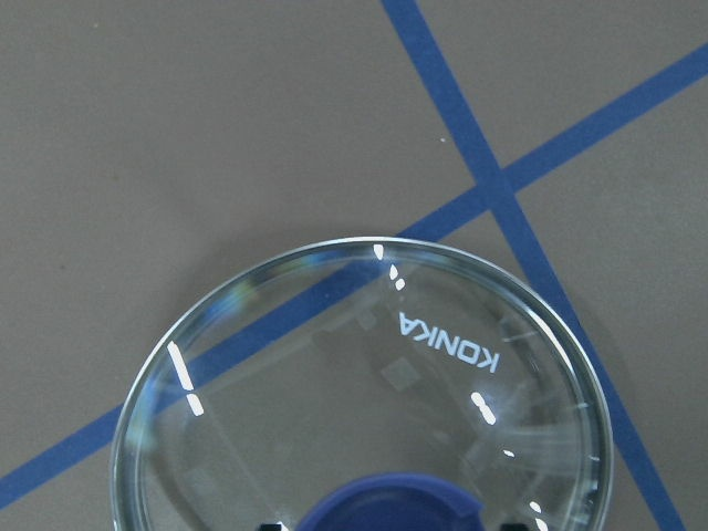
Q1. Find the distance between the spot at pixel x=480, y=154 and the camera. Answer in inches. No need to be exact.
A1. around 7 in

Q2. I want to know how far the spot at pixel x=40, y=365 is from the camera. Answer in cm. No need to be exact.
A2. around 19 cm

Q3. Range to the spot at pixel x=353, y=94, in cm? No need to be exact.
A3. around 18 cm

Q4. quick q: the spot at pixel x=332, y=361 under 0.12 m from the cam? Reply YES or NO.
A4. NO

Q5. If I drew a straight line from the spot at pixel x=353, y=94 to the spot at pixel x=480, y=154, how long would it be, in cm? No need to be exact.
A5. around 5 cm

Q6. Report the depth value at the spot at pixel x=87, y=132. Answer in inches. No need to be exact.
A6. around 7 in

